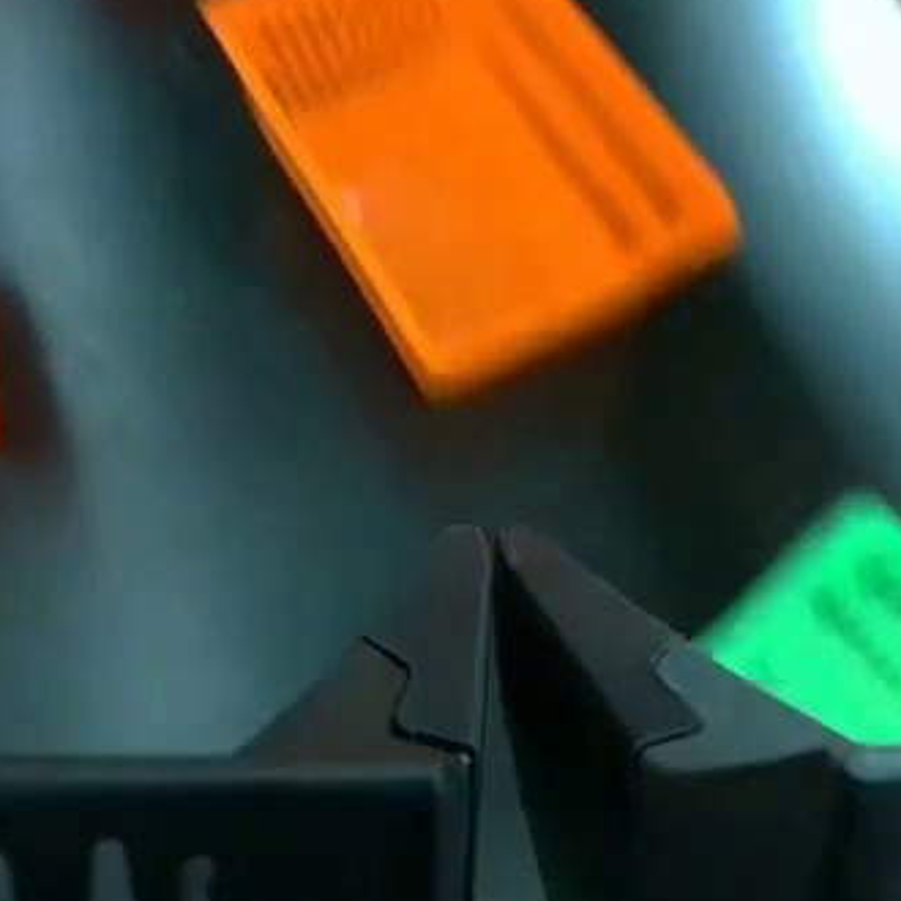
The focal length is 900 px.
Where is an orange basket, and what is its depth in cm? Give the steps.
Pixel: (517, 195)
Edge pixels: (315, 210), (599, 36)
Span in pixels = sqrt((599 - 315)^2 + (210 - 36)^2) = 333 px
Real span ≈ 11.6 cm
Distance from the camera = focal length * real span / span in pixels = 900 * 11.6 / 333 = 31.4 cm
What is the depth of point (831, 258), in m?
0.344
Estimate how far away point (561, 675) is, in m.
0.077
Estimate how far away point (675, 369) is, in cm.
31.9
